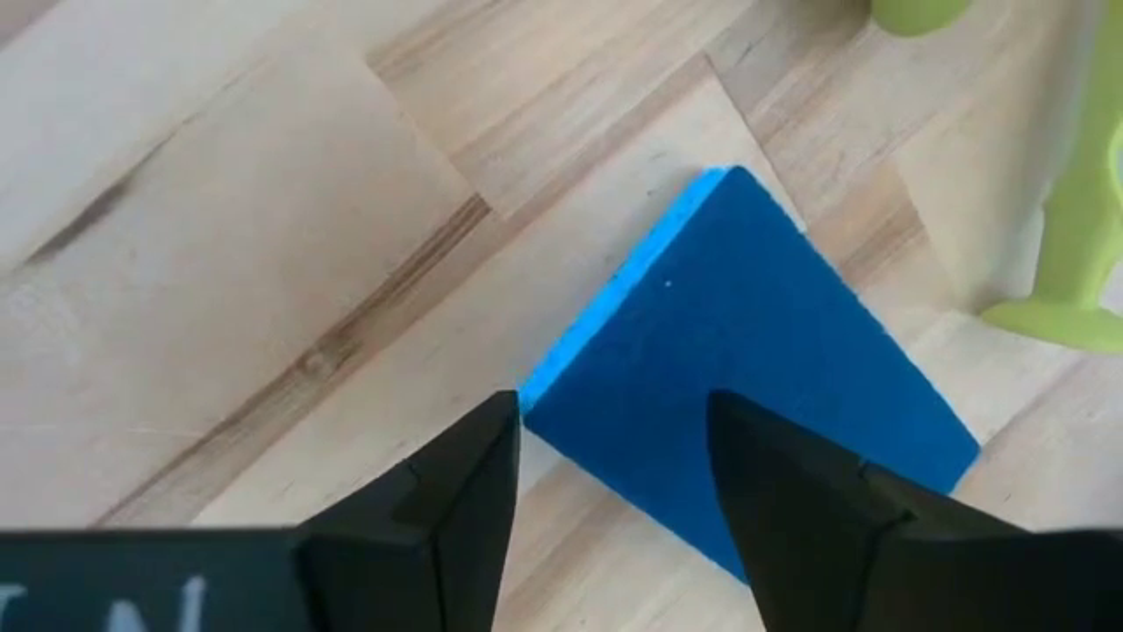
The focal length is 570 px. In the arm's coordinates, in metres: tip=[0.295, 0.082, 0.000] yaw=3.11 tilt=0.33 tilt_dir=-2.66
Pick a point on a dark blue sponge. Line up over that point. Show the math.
Dark blue sponge: pixel (723, 313)
Going straight down, the gripper lands at: (618, 420)
Offset right in the image ~ 0.018 m
Offset up in the image ~ 0.021 m
Image right, in the arm's axes = (cos(yaw), sin(yaw)) = (cos(3.11), sin(3.11)) = (-1.000, 0.032)
Image up, in the arm's axes = (-sin(yaw), cos(yaw)) = (-0.032, -1.000)
Move = offset right * image right + offset up * image up = 0.018 * (-1.000, 0.032) + 0.021 * (-0.032, -1.000) = (-0.019, -0.020) m
Target = tip + move = (0.295, 0.082) + (-0.019, -0.020) = (0.276, 0.062) m
Length of the move = sqrt((-0.019)**2 + (-0.020)**2) = 0.028 m
Lined up before the move (within 0.02 m)? 0.028 >= 0.02, so no
